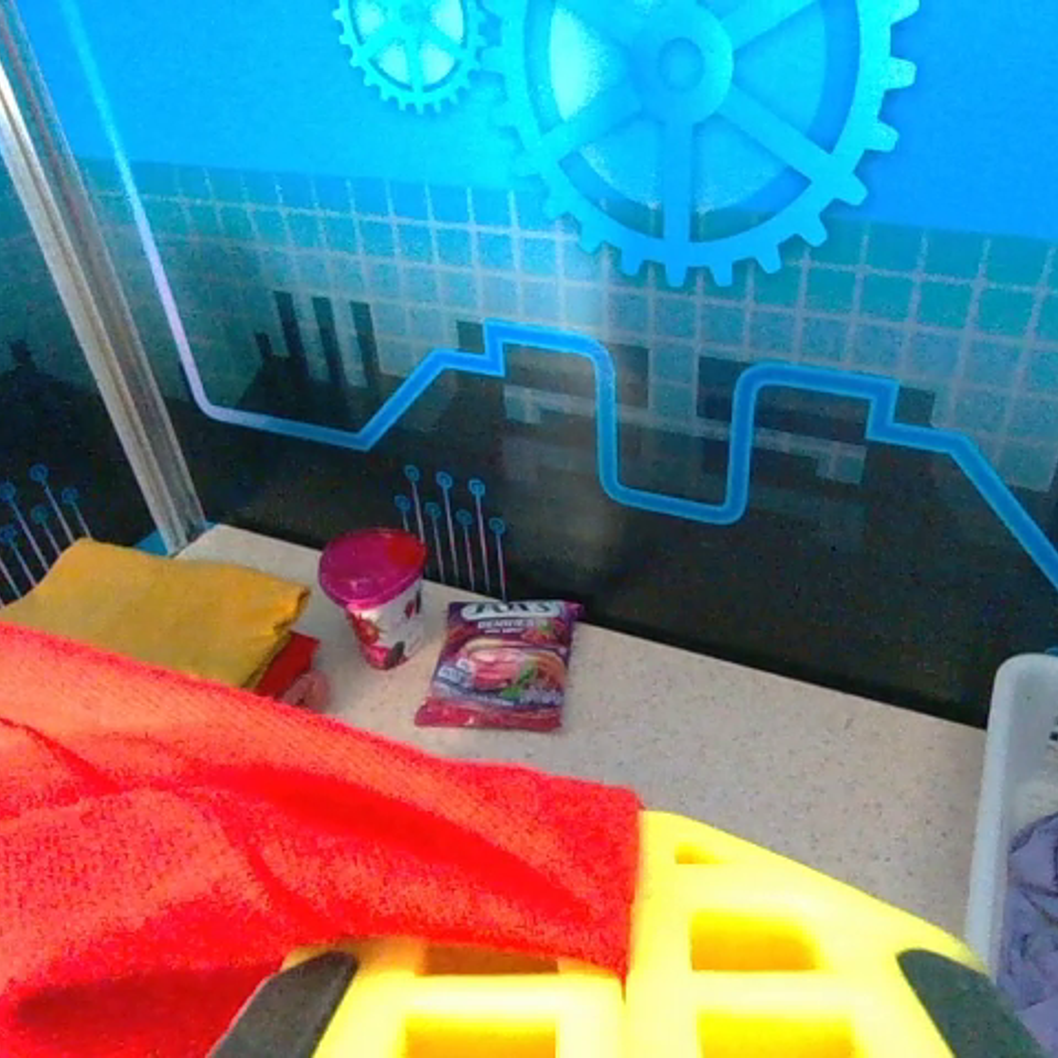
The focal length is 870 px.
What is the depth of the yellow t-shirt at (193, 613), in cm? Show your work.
Actual size ≈ 24.7 cm
Opposite edges: (45, 575), (314, 645)
Size in pixels = √((314 - 45)² + (645 - 575)²) = 278 px
Depth = focal length · actual size / size in pixels = 870 · 24.7 / 278 = 77.3 cm
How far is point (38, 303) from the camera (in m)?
0.82
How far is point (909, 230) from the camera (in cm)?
54.8
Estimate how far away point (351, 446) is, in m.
0.86
